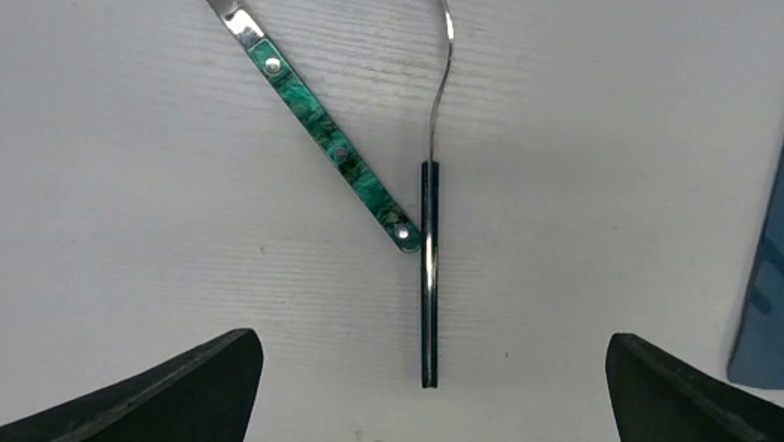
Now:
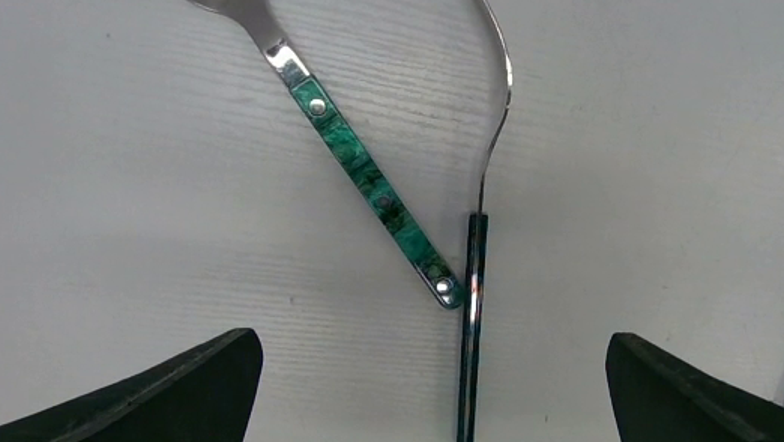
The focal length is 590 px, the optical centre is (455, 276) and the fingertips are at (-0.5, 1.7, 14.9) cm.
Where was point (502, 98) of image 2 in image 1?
[445, 51]
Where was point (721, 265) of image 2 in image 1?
[668, 205]
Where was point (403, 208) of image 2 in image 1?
[359, 159]
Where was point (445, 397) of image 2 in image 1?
[409, 336]
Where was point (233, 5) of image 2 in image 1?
out of view
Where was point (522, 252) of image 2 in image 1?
[475, 198]
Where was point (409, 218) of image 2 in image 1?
[365, 168]
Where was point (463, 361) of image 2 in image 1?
[423, 304]
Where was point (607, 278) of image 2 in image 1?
[558, 222]
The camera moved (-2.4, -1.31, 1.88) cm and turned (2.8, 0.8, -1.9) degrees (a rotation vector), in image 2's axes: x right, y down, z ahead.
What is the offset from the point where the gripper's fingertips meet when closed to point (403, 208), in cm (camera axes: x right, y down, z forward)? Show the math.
Same point in image 1: (359, 159)
Lens distortion: small
Without the rotation = (359, 159) rotated by (-2.8, -0.8, 1.9) degrees = (355, 185)
Disparity in x = 355 − 403 = -48 px
Pixels from centre = 355 − 455 = -100 px
Depth = (focal length × move right − pixels from centre × move ahead) / disparity = (590 × (-2.4) − (-100) × 1.88) / (-48) = (-1416 − (-188)) / (-48) = -1228 / (-48) = 25.6 cm
Right of the camera = (x − centre x) × depth / focal length = (403 − 455) × 25.6 / 590 = -2.3 cm
Down from the camera = (y − centre y) × depth / focal length = (208 − 276) × 25.6 / 590 = -3.0 cm
From the fingertips = (right, down, depth) − fingertips = (-2.3, -3.0, 25.6) − (-0.5, 1.7, 14.9) = (-1.8, -4.7, 10.7) cm
Is that point where the fingertips would close? no
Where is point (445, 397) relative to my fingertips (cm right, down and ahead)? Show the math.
Same point in image 1: (409, 336)
Lens distortion: small
Without the rotation = (409, 336) rotated by (-2.8, -0.8, 1.9) degrees = (398, 364)
Disparity in x = 398 − 445 = -47 px
Pixels from centre = 398 − 455 = -57 px
Depth = (focal length × move right − pixels from centre × move ahead) / disparity = (590 × (-2.4) − (-57) × 1.88) / (-47) = (-1416 − (-107.16)) / (-47) = -1308.84 / (-47) = 27.8 cm
Right of the camera = (x − centre x) × depth / focal length = (445 − 455) × 27.8 / 590 = -0.5 cm
Down from the camera = (y − centre y) × depth / focal length = (397 − 276) × 27.8 / 590 = 5.7 cm
From the fingertips = (right, down, depth) − fingertips = (-0.5, 5.7, 27.8) − (-0.5, 1.7, 14.9) = (0.0, 4.0, 12.9) cm
Is that point where the fingertips would close? no
